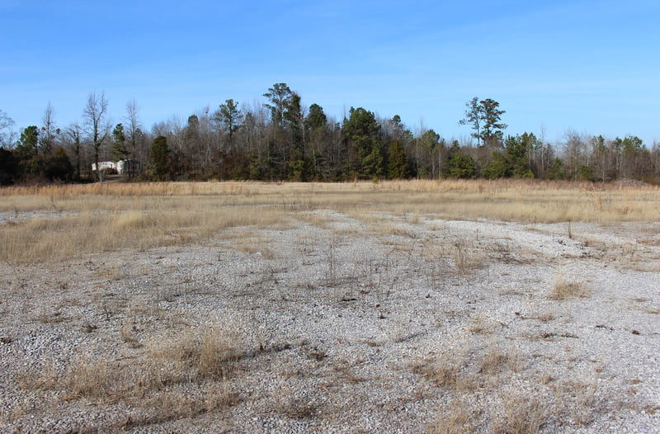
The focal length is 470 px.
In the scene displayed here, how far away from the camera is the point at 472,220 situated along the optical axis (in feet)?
52.0

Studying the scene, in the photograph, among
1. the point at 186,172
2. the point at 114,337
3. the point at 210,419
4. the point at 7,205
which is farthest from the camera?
the point at 186,172

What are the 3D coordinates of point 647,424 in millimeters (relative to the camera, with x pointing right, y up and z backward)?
(2101, -1374, -3096)

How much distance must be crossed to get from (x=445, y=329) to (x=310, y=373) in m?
1.75

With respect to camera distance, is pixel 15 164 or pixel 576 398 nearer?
pixel 576 398

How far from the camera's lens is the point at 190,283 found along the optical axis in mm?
6820

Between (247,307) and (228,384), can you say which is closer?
(228,384)

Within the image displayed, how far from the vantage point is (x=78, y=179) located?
47.6 meters

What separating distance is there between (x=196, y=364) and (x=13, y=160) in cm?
4471

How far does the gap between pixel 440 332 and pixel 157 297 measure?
11.7 feet

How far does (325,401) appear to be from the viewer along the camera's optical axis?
3.39 meters

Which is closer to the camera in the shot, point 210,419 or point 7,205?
point 210,419

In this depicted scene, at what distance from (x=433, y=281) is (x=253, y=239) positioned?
5208mm

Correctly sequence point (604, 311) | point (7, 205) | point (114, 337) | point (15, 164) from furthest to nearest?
point (15, 164) > point (7, 205) > point (604, 311) > point (114, 337)

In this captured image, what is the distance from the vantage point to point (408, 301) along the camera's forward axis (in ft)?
19.7

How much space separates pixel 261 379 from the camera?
3.71 m

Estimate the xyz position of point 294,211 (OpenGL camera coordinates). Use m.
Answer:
(-1.42, 0.21, -18.52)

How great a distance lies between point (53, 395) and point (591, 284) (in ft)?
22.7

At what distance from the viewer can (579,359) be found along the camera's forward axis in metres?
4.10

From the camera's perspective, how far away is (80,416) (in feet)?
10.3

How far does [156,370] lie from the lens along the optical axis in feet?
12.5

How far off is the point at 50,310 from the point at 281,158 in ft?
175

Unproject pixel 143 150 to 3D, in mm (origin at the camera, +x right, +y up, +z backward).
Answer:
(-24403, 8673, -61031)
